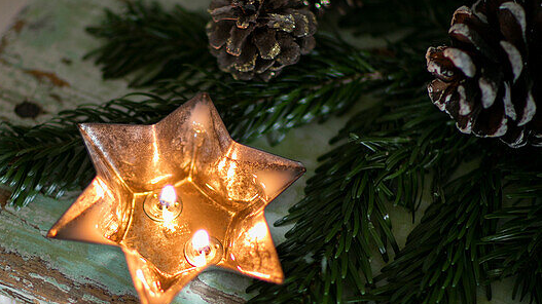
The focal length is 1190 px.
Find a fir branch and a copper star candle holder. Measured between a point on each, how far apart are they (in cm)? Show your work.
Fir branch: at (231, 99), depth ≈ 57.0 cm
Copper star candle holder: at (179, 201), depth ≈ 55.3 cm
Gap in the image plane ≈ 5.6 cm
Depth gap = 57.0 − 55.3 = 1.7 cm
Total distance = √(gap in the image plane² + depth gap²) = √(5.6² + 1.7²) = 5.9 cm
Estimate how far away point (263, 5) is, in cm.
55.5
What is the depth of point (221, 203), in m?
0.553
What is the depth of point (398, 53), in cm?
59.8
